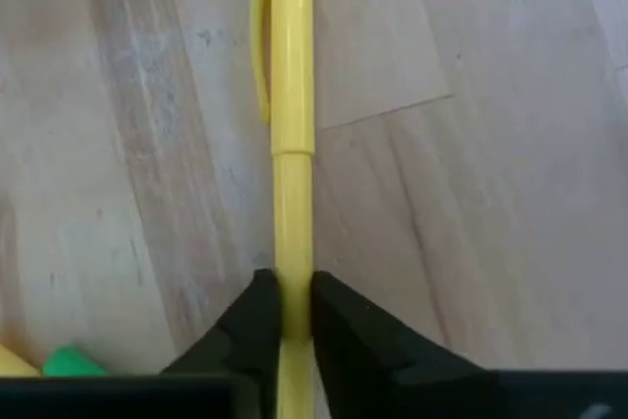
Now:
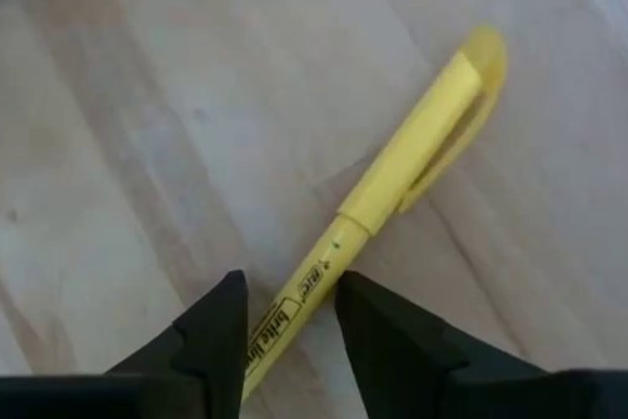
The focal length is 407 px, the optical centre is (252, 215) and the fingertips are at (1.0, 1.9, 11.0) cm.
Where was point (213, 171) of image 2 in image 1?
[202, 93]
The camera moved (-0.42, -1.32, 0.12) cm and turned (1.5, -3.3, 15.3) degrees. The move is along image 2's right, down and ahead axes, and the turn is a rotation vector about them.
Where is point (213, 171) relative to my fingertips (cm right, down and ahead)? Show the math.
In image 1: (202, 93)
Lens distortion: small
Corrected for the turn = (202, 93) rotated by (-1.5, 3.3, -15.3) degrees = (197, 119)
Disparity in y = 119 - 171 = -52 px
Pixels from centre = 119 - 215 = -96 px
Depth = (focal length * move down - pixels from centre * move ahead) / disparity = (407 * (-1.32) - (-96) * 0.12) / (-52) = (-537.24 - (-11.52)) / (-52) = -525.72 / (-52) = 10.1 cm
Right of the camera = (x - centre x) * depth / focal length = (213 - 252) * 10.1 / 407 = -1.0 cm
Down from the camera = (y - centre y) * depth / focal length = (171 - 215) * 10.1 / 407 = -1.1 cm
From the fingertips = (right, down, depth) - fingertips = (-1.0, -1.1, 10.1) - (1.0, 1.9, 11.0) = (-2.0, -3.0, -0.9) cm
Between the fingers? no
